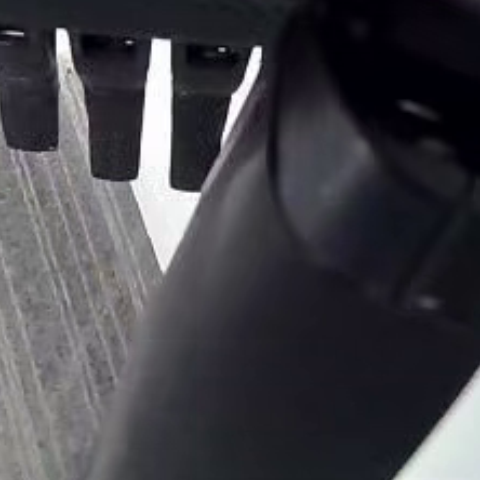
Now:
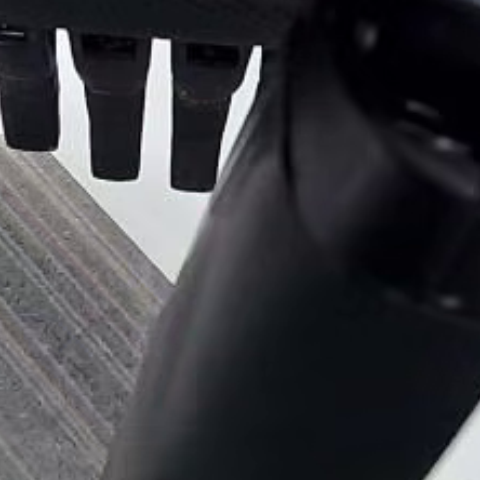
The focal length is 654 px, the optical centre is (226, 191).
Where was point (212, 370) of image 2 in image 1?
on the gripper
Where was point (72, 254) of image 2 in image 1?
[74, 193]
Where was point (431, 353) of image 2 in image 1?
on the gripper
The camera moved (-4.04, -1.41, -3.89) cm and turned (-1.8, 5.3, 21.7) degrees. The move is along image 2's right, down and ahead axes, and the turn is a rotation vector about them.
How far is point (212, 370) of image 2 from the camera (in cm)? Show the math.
Same point in image 1: it moves with the camera, so can't triangulate
Depth by eye ≈ 6.0 cm
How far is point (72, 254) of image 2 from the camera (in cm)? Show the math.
Same point in image 1: (74, 193)
Lens distortion: small
With the camera's turn undone = (74, 193) rotated by (1.8, -5.3, -21.7) degrees = (18, 242)
Parallax in x = 18 - 72 = -54 px
Pixels from centre = 18 - 226 = -208 px
Depth = (focal length * move right - pixels from centre * move ahead) / parallax = (654 * (-4.04) - (-208) * (-3.89)) / (-54) = (-2642.16 - 809.12) / (-54) = -3451.28 / (-54) = 63.9 cm
